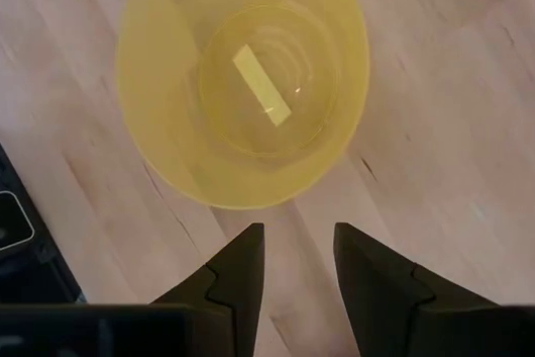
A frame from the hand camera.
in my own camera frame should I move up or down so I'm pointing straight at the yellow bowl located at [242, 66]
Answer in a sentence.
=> To aim directly at the yellow bowl, the end effector must shift, in its own camera frame, up.
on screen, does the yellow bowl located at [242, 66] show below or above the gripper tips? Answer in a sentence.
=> In the picture, the yellow bowl located at [242, 66] is above the gripper tips.
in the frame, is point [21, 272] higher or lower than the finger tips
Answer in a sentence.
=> In the frame, point [21, 272] appears lower than the finger tips.
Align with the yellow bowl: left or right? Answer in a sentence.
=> For alignment with the yellow bowl, the direction of travel is left.
